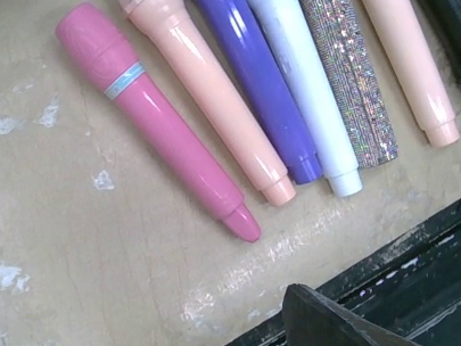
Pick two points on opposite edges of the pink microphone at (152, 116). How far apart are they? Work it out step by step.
Physical span ≈ 23.5 cm
Endpoints: (69, 12), (253, 242)
Span in the image = sqrt((253 - 69)^2 + (242 - 12)^2) = 295 px
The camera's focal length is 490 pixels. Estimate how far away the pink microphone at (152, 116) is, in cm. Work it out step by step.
Distance from the camera = focal length * physical span / span in the image = 490 * 23.5 / 295 = 39.0 cm
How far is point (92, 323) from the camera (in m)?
0.417
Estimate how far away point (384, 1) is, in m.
0.429
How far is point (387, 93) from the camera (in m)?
0.462
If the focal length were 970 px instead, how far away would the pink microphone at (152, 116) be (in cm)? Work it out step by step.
Distance from the camera = focal length * physical span / span in the image = 970 * 23.5 / 295 = 77.3 cm
